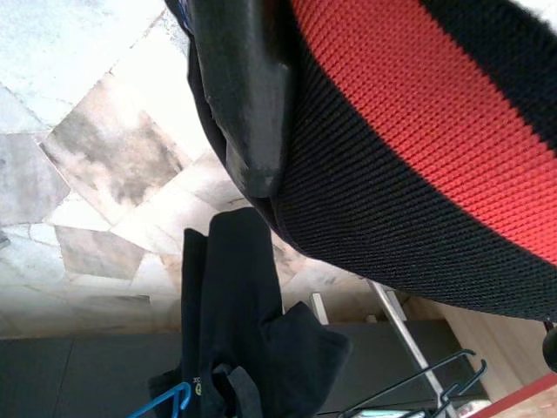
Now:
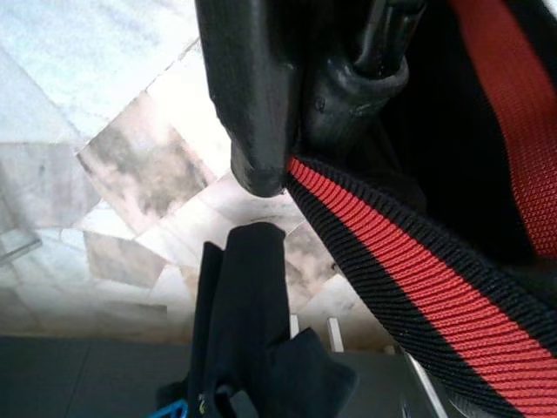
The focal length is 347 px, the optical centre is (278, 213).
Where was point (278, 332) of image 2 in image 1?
[272, 308]
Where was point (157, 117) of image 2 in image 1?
[125, 99]
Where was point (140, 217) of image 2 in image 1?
[114, 206]
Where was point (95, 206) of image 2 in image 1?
[65, 199]
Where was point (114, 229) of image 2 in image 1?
[87, 221]
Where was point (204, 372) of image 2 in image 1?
[197, 355]
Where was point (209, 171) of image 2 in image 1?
[183, 155]
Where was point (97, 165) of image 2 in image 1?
[64, 154]
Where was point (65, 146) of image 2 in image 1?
[26, 136]
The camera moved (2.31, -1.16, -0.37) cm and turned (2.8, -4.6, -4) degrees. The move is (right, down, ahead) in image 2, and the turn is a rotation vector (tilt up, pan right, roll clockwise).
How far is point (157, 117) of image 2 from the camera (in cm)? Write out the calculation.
Same point in image 1: (125, 99)
Lens distortion: small
Corrected for the turn = (125, 99) rotated by (-2.8, 4.6, 4) degrees = (166, 112)
Shift in x = 166 − 157 = 9 px, too small to triangulate
Estimated depth ≈ 87.9 cm
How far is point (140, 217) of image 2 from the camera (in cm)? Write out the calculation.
Same point in image 1: (114, 206)
Lens distortion: small
Corrected for the turn = (114, 206) rotated by (-2.8, 4.6, 4) degrees = (147, 213)
Shift in x = 147 − 140 = 7 px, too small to triangulate
Estimated depth ≈ 109.9 cm
